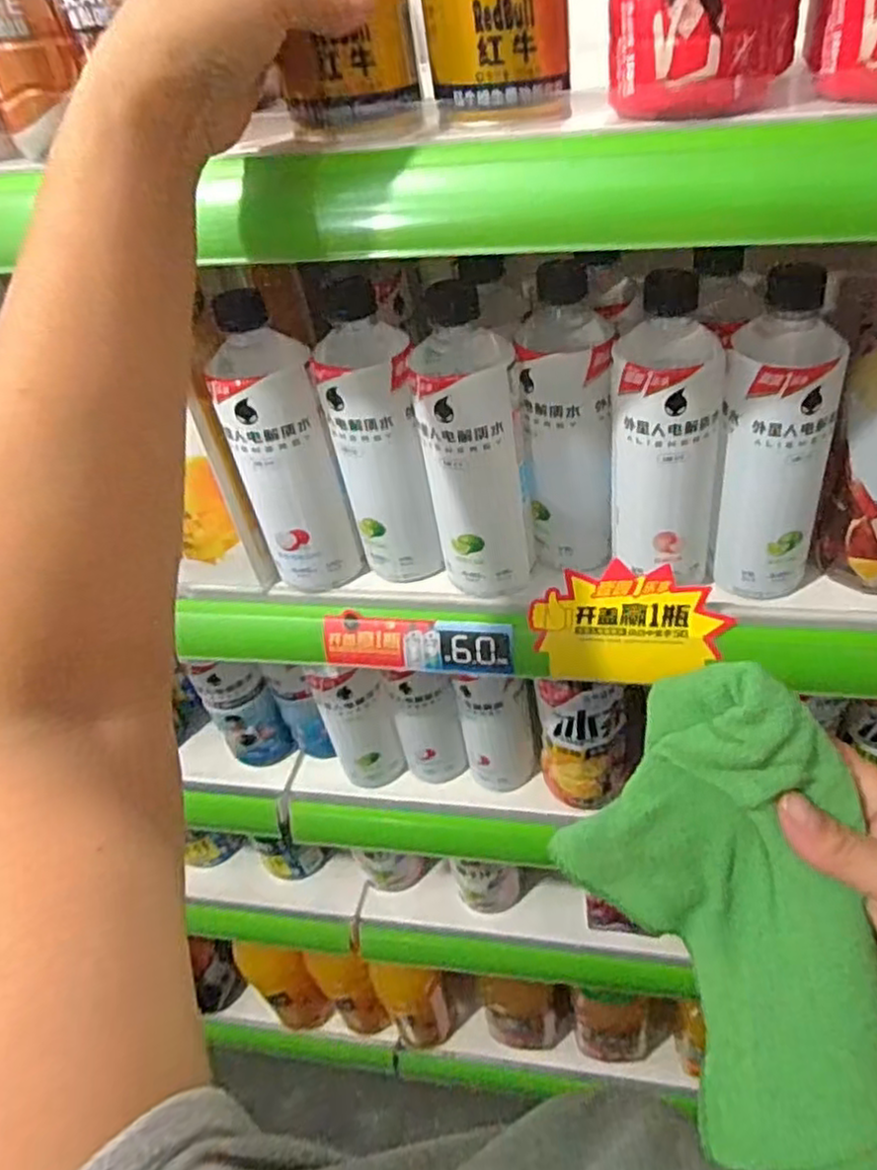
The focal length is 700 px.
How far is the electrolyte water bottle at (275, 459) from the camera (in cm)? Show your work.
Opposite edges: (235, 287), (318, 592)
Physical span ≈ 21.5 cm
Span in the image = sqrt((318 - 235)^2 + (592 - 287)^2) = 316 px
Distance from the camera = focal length * physical span / span in the image = 700 * 21.5 / 316 = 47.6 cm
